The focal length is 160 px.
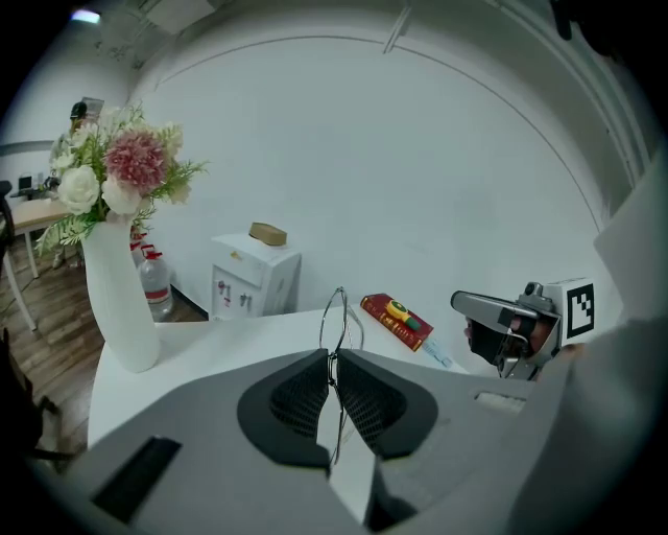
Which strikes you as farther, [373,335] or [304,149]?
[304,149]

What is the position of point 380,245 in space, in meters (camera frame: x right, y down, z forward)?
(0.221, -0.120, 0.726)

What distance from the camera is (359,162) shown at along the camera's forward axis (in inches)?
25.05

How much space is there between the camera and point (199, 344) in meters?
0.244

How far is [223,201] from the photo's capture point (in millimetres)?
787

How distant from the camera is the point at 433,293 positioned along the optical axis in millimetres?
740

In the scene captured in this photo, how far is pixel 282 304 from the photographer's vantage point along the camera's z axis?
0.819 metres

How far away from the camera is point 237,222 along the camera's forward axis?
0.808 meters

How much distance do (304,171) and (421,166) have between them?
1.806 feet

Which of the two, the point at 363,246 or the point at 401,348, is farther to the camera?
the point at 363,246

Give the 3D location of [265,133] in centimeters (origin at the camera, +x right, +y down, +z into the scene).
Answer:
(-36.4, -73.3, 64.7)

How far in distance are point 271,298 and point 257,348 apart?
0.339 metres

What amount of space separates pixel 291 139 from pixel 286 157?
0.098 meters

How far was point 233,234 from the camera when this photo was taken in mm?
615

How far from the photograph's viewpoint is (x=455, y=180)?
57.6 centimetres

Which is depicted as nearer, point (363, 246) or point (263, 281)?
point (263, 281)

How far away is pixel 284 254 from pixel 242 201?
46.2 cm
